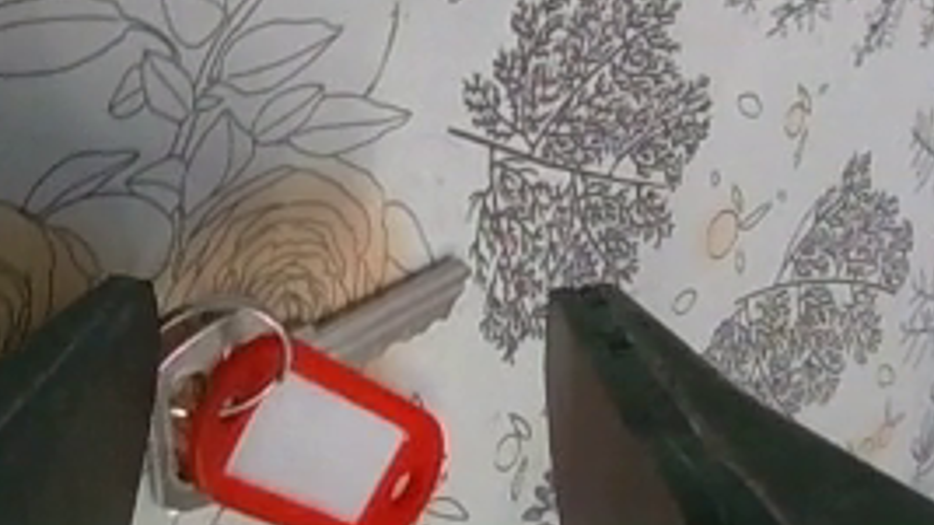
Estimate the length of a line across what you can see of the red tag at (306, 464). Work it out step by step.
Physical span ≈ 2.2 cm
Opposite edges: (280, 523), (352, 367)
Apparent span = √((352 - 280)² + (523 - 367)²) = 172 px
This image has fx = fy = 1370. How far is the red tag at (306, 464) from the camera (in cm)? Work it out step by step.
Distance = focal length × physical span / apparent span = 1370 × 2.2 / 172 = 17.5 cm
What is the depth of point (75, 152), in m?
0.141
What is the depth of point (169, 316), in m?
0.155
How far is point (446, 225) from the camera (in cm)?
18.4
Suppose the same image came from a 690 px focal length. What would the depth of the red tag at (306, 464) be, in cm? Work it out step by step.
Distance = focal length × physical span / apparent span = 690 × 2.2 / 172 = 8.8 cm
